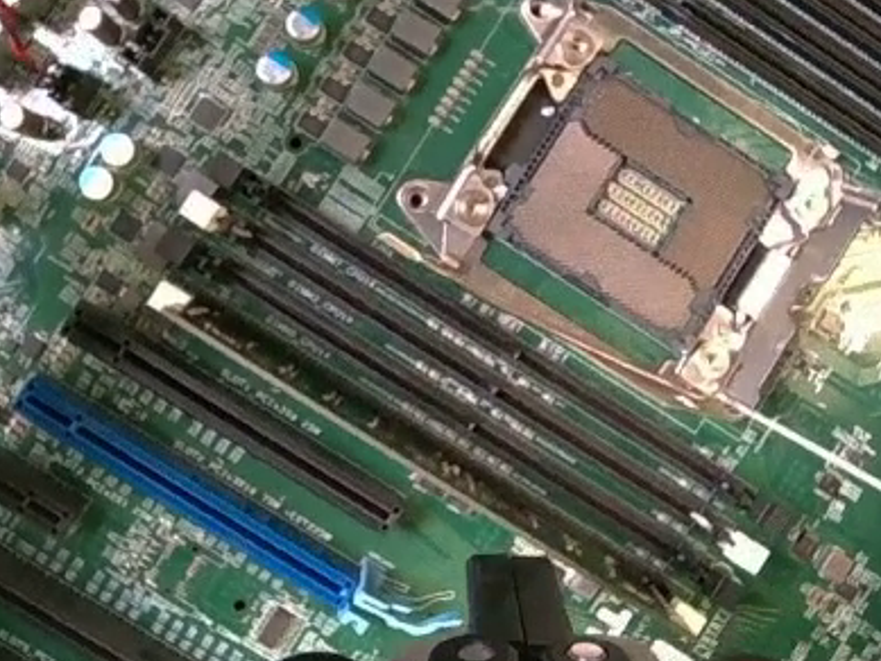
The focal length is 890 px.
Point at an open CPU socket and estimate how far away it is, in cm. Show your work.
Pixel: (653, 211)
Opposite edges: (689, 403), (821, 141)
Size in pixels = √((821 − 689)² + (403 − 141)²) = 293 px
Physical size ≈ 7.5 cm
Distance from the camera = focal length × physical size ÷ size in pixels = 890 × 7.5 ÷ 293 = 22.8 cm
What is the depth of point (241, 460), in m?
0.22
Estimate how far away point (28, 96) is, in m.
0.21
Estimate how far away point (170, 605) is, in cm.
21.7
